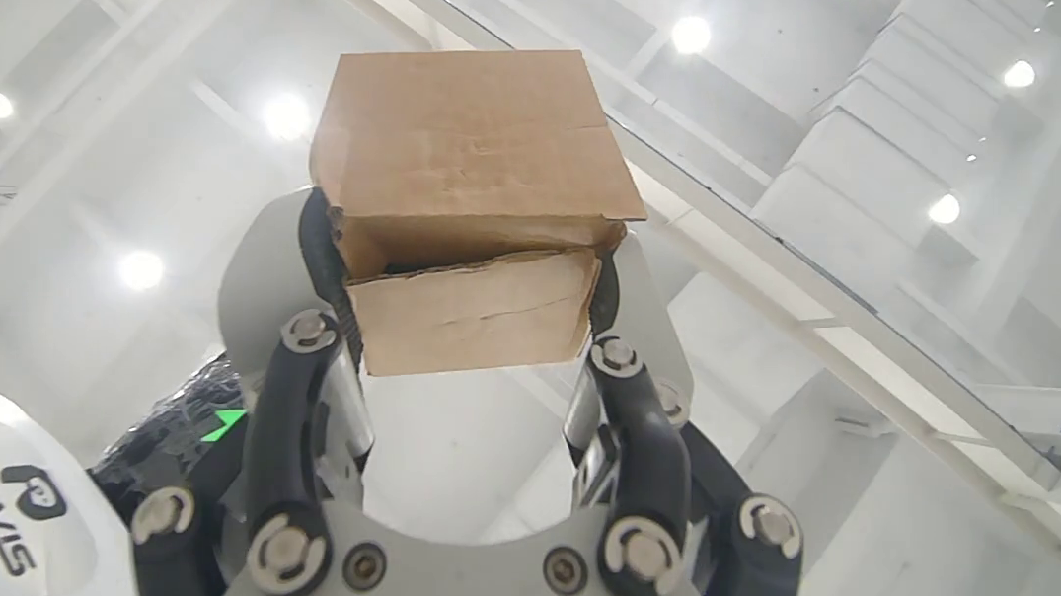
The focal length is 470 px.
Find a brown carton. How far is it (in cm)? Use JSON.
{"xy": [477, 184], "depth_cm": 11.4}
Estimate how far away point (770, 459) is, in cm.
579.6
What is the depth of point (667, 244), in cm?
605.4
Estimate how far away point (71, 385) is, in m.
5.722
